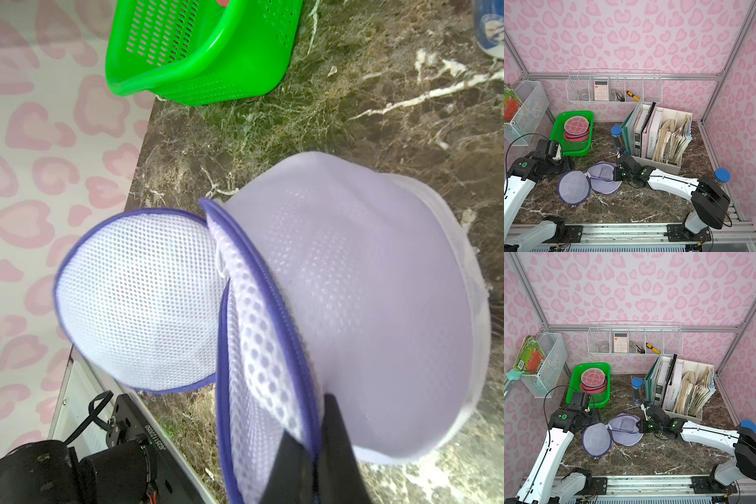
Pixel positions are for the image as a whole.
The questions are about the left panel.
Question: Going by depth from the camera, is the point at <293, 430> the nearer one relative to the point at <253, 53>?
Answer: Yes.

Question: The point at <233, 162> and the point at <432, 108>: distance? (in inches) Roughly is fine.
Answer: 9in.

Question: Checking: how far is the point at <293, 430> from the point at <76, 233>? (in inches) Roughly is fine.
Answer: 23in.

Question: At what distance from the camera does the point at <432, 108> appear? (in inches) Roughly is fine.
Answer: 8in.

